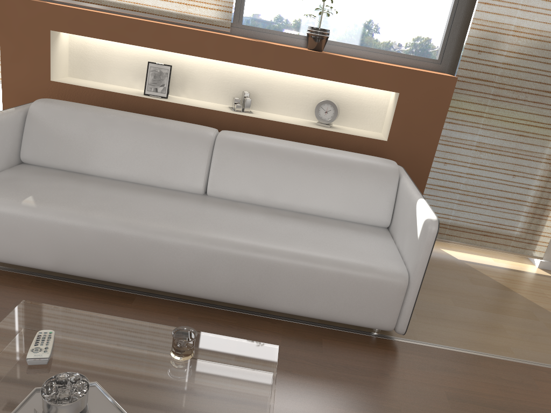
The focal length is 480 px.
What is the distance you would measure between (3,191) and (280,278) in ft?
4.47

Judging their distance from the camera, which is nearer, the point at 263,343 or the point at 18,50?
the point at 263,343

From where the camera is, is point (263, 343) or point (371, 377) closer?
point (263, 343)

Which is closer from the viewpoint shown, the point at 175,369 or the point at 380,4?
the point at 175,369

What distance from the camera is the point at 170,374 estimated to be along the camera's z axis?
144cm

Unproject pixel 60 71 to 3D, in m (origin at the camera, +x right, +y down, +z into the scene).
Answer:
(-1.46, -0.91, 3.24)

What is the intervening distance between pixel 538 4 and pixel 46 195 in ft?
9.78

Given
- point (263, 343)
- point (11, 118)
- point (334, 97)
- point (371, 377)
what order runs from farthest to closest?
point (334, 97)
point (11, 118)
point (371, 377)
point (263, 343)

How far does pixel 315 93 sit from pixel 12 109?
73.3 inches

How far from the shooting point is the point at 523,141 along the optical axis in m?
3.16

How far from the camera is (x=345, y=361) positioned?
2.11 m

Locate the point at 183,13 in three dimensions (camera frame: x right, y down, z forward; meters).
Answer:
(-0.58, -1.22, 3.01)

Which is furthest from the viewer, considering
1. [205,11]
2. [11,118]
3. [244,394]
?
[205,11]

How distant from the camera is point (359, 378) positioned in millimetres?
2020

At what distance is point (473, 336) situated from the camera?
8.11ft

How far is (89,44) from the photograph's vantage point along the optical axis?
327 centimetres

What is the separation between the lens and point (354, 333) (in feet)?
7.60

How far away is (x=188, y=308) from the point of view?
7.48 ft

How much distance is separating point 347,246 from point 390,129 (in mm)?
1111

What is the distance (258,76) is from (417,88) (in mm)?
1063

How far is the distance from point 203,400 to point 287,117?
2299mm

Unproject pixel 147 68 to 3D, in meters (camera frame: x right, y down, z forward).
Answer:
(-0.85, -0.92, 3.18)

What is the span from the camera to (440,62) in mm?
3242
